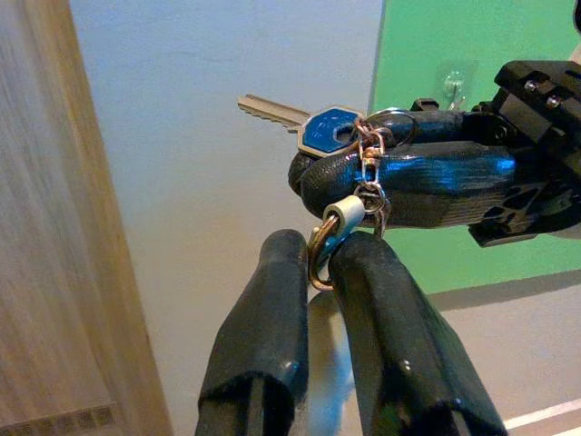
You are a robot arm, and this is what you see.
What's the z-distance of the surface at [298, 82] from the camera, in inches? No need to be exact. Approximately 15 in
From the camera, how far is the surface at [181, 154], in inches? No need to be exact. Approximately 15 in
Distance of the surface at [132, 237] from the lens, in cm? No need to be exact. Approximately 42 cm
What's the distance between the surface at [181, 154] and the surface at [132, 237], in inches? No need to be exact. Approximately 5 in
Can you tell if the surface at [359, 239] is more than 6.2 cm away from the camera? Yes
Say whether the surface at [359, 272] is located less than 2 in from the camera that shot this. No
